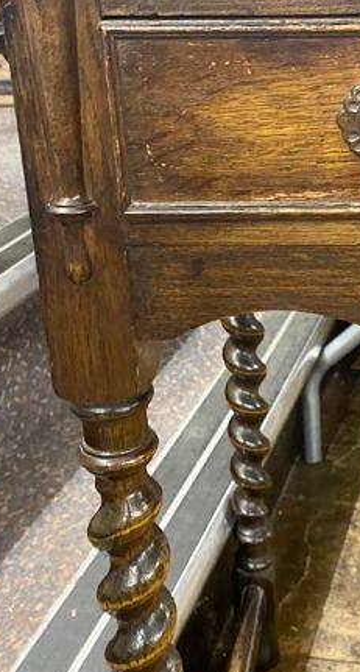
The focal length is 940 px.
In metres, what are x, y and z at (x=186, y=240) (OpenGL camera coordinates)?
(0.00, 0.05, -0.53)

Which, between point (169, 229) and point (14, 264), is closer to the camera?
point (169, 229)

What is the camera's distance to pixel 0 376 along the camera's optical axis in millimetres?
1121

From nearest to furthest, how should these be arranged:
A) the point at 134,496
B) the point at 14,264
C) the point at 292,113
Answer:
the point at 292,113 → the point at 134,496 → the point at 14,264

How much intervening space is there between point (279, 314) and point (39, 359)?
1.46ft

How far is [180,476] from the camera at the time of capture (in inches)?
43.3

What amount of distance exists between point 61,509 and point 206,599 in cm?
20

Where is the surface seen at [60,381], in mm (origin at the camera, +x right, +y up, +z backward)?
(-72, -27, -573)

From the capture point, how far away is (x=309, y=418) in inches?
58.9

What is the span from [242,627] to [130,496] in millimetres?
490

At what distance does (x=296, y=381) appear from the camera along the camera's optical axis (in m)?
1.32

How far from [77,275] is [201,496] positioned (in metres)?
0.60

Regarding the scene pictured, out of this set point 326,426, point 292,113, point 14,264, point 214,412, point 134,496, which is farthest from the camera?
point 326,426

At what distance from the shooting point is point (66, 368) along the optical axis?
568mm

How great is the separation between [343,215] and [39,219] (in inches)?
6.6

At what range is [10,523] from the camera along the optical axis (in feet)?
3.44

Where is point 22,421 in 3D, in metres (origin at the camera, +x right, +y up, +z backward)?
(-0.19, -0.10, -1.18)

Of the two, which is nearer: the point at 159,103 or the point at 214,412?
the point at 159,103

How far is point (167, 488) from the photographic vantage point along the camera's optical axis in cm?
108

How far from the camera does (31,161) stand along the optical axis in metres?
0.51

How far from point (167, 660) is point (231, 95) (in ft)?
1.24

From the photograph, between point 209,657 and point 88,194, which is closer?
point 88,194

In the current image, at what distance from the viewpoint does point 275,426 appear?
3.99ft
